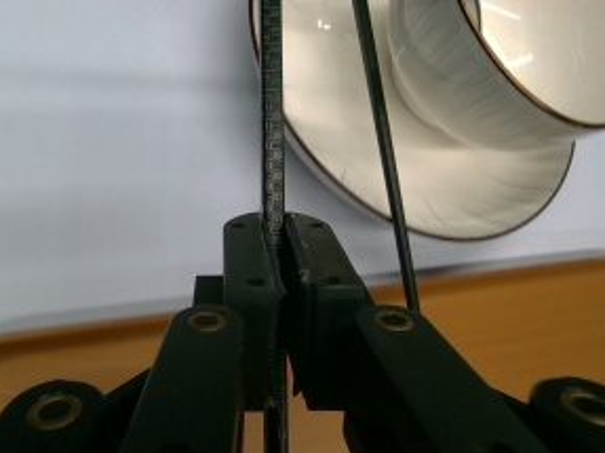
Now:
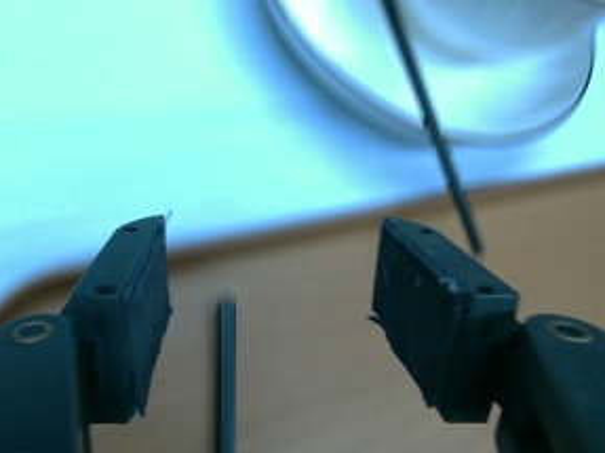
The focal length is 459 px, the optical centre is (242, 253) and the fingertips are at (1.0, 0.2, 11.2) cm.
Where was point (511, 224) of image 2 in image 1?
[459, 311]
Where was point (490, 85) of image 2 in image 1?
[466, 168]
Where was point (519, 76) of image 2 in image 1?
[497, 166]
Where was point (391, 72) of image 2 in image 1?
[368, 145]
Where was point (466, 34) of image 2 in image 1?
[442, 118]
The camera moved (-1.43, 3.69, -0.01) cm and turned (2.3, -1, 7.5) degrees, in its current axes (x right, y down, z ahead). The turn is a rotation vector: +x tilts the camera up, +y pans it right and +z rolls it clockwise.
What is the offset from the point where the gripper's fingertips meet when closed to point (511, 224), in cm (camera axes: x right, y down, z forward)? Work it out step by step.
Match in image 1: (459, 311)
Lens distortion: small
With the camera's turn undone = (459, 311) rotated by (-2.3, 1, -7.5) degrees = (477, 301)
Parallax in y = 301 - 224 = 77 px
Pixels from centre = 301 - 253 = 48 px
Depth = (focal length · move down - pixels from centre · move ahead) / parallax = (459 · 3.69 - 48 · (-0.01)) / 77 = (1693.71 - (-0.48)) / 77 = 1694.19 / 77 = 22.0 cm
Right of the camera = (x - centre x) · depth / focal length = (511 - 242) · 22.0 / 459 = 12.9 cm
Down from the camera = (y - centre y) · depth / focal length = (224 - 253) · 22.0 / 459 = -1.4 cm
From the fingertips = (right, down, depth) - fingertips = (12.9, -1.4, 22.0) - (1.0, 0.2, 11.2) = (11.9, -1.6, 10.8) cm
Between the fingers? no
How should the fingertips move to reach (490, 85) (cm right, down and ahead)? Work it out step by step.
Match in image 1: (466, 168)
Lens distortion: small
With the camera's turn undone = (466, 168) rotated by (-2.3, 1, -7.5) degrees = (462, 157)
Parallax in y = 157 - 85 = 72 px
Pixels from centre = 157 - 253 = -96 px
Depth = (focal length · move down - pixels from centre · move ahead) / parallax = (459 · 3.69 - (-96) · (-0.01)) / 72 = (1693.71 - 0.96) / 72 = 1692.75 / 72 = 23.5 cm
Right of the camera = (x - centre x) · depth / focal length = (490 - 242) · 23.5 / 459 = 12.7 cm
Down from the camera = (y - centre y) · depth / focal length = (85 - 253) · 23.5 / 459 = -8.6 cm
From the fingertips = (right, down, depth) - fingertips = (12.7, -8.6, 23.5) - (1.0, 0.2, 11.2) = (11.7, -8.8, 12.3) cm
Between the fingers? no
